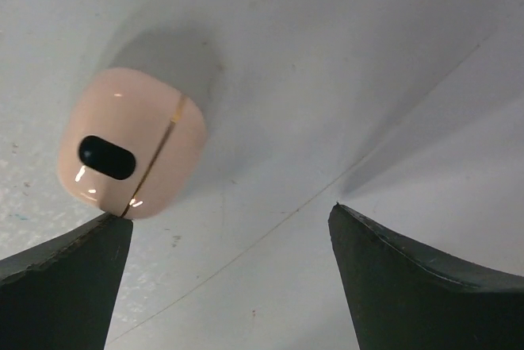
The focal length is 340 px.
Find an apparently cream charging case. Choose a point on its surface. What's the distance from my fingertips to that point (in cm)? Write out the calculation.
Where the fingertips would meet: at (229, 212), depth ≈ 14.9 cm
Apparently cream charging case: at (135, 132), depth ≈ 10.8 cm
Ahead = object depth - fingertip depth = 10.8 - 14.9 = -4.1 cm
Right of the fingertips ≈ -3.0 cm
Down from the fingertips ≈ -3.0 cm
Straight-line distance = √(ahead² + right² + down²) = √((-4.1)² + (-3.0)² + (-3.0)²) = 5.9 cm
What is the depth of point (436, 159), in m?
0.15
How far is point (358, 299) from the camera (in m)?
0.12
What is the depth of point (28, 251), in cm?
9.3
